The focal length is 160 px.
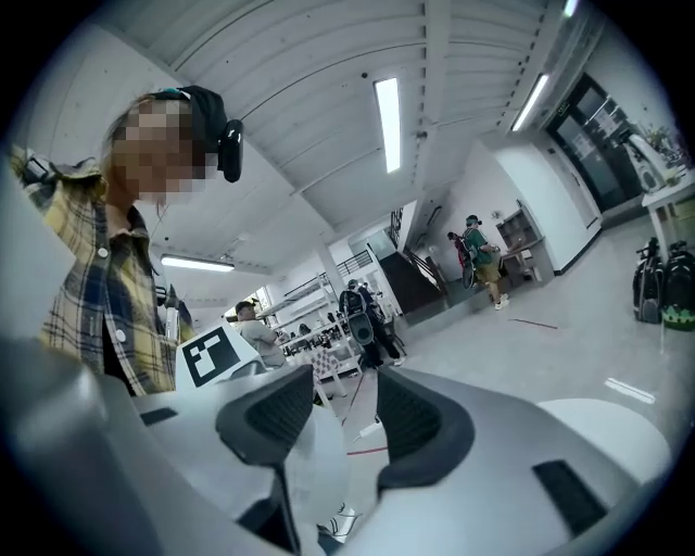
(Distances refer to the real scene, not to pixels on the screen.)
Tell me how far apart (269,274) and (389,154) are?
3355 mm

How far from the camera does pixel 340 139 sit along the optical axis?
1.531m

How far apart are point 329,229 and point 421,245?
3427 mm

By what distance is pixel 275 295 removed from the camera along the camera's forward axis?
4522 millimetres

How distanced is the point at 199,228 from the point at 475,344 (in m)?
3.779

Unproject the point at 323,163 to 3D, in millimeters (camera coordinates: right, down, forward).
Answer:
(-303, -1526, 1776)

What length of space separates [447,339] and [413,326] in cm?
82.0

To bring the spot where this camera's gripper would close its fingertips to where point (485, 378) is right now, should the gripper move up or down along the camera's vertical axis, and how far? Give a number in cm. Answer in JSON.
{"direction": "down", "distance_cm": 76.2}

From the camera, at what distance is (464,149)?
213.8cm

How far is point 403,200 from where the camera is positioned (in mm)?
2962

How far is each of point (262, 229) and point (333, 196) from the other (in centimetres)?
123.7

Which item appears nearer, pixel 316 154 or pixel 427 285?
pixel 316 154

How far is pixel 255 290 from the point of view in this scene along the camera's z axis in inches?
168.46

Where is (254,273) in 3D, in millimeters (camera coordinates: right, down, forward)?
(-1963, -258, 3222)

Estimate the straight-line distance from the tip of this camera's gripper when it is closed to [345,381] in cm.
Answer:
285.7

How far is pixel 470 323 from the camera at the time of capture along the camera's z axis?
7.616ft

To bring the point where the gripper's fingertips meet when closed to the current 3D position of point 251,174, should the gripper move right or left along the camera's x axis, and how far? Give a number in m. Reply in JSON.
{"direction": "left", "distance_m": 1.003}

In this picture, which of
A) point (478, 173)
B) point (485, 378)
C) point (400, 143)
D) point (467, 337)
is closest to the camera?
point (485, 378)

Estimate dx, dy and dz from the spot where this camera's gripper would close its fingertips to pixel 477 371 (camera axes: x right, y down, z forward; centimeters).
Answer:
(124.6, 77.4, 111.6)

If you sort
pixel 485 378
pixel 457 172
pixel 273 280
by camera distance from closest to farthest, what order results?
pixel 485 378 → pixel 457 172 → pixel 273 280

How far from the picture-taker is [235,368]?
12.2cm

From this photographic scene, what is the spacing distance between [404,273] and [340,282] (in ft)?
9.141

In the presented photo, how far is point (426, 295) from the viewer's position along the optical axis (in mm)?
4825

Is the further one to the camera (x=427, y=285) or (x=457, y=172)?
(x=427, y=285)

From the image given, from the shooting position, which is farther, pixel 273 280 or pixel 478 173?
pixel 273 280

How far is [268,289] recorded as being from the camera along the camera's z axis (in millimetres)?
4583

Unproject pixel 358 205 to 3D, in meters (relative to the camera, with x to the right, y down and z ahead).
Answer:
(0.221, -1.512, 2.946)
